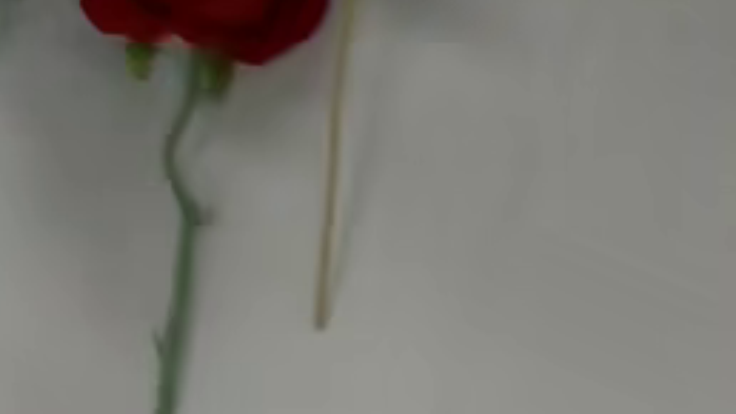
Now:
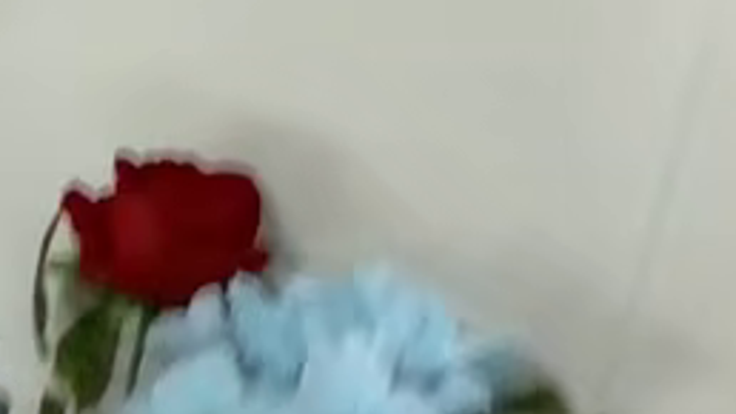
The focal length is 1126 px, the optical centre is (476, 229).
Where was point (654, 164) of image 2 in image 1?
out of view
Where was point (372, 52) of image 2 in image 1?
out of view
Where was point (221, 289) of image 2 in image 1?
out of view
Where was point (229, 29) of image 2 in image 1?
out of view
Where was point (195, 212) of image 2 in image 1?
out of view
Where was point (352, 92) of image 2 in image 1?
out of view
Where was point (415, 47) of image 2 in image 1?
out of view
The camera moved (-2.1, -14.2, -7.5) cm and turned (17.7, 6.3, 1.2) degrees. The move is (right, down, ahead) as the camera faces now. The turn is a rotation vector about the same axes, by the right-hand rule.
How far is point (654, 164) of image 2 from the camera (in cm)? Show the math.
In image 1: out of view, so can't triangulate
Depth ≈ 47.5 cm
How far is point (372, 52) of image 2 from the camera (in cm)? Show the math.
In image 1: out of view, so can't triangulate
Depth ≈ 52.4 cm
